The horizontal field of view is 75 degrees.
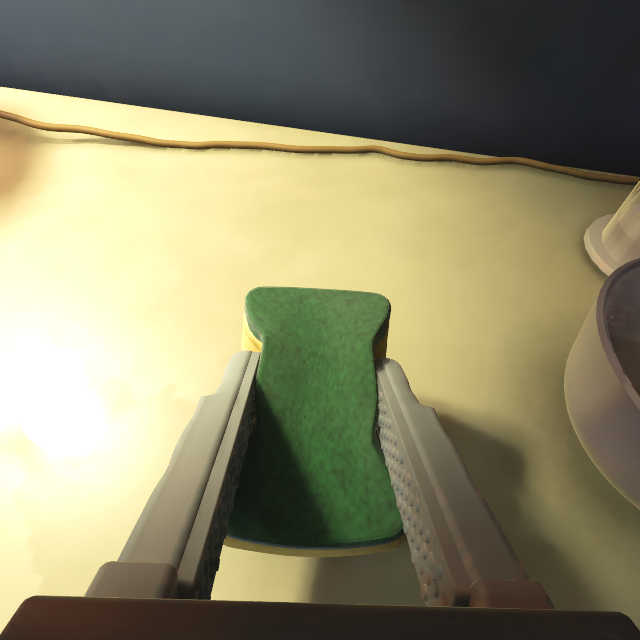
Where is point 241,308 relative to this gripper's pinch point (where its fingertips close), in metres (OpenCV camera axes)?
(-0.045, -0.028, 0.085)

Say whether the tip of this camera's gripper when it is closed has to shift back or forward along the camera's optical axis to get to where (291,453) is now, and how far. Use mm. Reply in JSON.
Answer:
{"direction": "back", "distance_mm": 33}

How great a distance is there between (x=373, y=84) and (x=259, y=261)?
0.724 feet

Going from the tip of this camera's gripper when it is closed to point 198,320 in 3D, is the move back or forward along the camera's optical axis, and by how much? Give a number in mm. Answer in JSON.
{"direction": "forward", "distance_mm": 77}

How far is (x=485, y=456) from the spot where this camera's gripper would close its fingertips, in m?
0.101

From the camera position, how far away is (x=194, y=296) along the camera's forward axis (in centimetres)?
25.5

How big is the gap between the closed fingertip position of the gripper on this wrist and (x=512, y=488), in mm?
112

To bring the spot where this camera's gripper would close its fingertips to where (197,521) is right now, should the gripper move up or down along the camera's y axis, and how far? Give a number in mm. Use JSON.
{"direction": "down", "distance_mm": 17}

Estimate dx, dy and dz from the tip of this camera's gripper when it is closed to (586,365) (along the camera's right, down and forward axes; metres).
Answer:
(0.112, -0.003, 0.006)

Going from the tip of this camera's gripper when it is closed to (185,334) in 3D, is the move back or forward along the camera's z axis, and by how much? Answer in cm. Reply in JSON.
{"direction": "forward", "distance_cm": 7.0}

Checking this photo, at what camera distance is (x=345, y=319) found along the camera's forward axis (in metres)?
0.167

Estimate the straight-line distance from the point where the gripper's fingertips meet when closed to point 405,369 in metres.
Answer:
0.082

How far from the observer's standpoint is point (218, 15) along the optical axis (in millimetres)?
355

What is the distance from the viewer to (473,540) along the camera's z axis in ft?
0.261

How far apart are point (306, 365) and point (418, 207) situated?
21.9 centimetres

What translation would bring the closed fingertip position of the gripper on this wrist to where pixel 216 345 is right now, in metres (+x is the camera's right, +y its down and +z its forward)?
(-0.056, -0.007, 0.067)

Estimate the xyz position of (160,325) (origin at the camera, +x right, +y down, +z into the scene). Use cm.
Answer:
(-9.1, 0.3, 24.0)

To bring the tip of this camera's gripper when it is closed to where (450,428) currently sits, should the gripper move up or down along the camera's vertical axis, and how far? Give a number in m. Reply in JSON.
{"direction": "down", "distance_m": 0.034}

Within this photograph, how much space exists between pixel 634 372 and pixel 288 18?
364 millimetres

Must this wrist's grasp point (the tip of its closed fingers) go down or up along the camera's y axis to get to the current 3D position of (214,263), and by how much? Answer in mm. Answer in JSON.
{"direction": "up", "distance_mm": 58}
